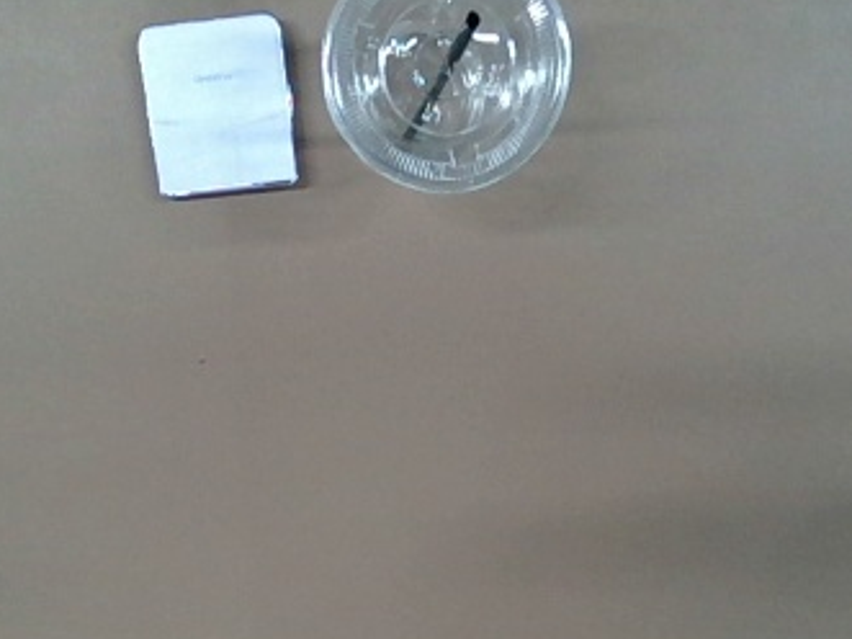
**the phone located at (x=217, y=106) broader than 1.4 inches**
Yes.

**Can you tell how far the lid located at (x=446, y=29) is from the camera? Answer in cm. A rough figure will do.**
39 centimetres.

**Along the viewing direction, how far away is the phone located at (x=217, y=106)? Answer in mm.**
516 millimetres.

